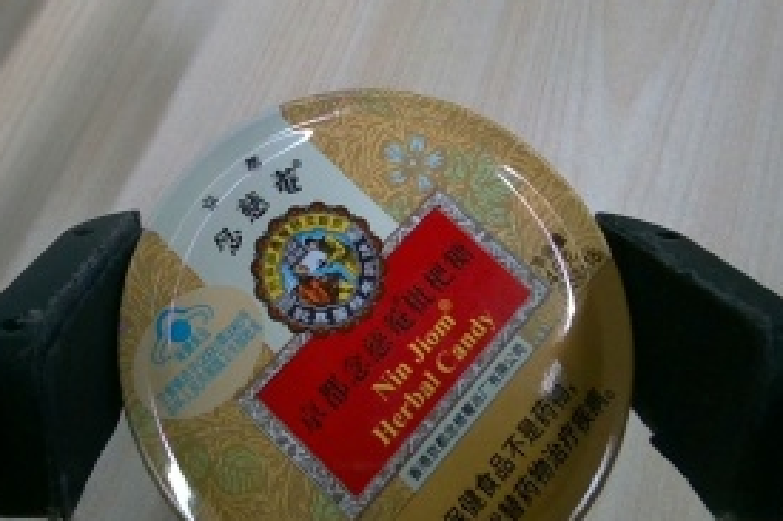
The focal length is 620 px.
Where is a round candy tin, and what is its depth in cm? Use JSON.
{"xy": [380, 345], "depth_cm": 7.8}
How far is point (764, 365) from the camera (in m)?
0.065
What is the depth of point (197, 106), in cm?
15.6
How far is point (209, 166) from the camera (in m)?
0.084
